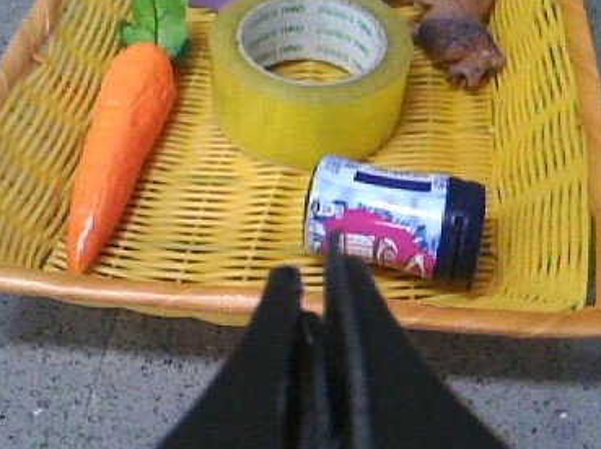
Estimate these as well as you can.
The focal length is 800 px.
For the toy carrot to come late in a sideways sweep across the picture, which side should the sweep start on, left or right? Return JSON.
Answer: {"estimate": "right"}
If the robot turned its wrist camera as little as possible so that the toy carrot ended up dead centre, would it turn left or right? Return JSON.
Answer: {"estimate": "left"}
